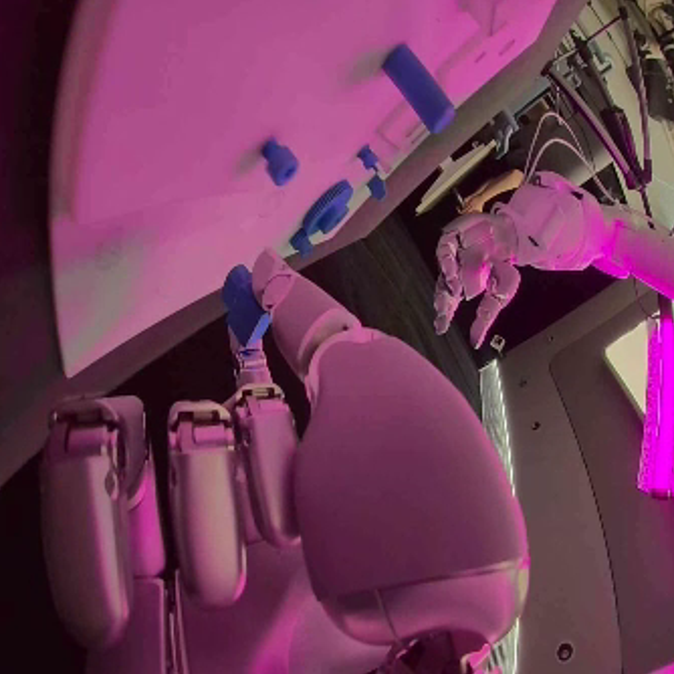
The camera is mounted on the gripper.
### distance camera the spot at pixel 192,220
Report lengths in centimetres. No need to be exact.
12

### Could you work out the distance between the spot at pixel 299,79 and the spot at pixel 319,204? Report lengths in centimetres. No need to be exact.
16

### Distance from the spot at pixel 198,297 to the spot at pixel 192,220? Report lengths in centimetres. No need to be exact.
11

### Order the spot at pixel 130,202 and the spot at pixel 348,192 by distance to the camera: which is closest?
spot at pixel 130,202

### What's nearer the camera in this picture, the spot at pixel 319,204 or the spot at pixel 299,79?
spot at pixel 299,79

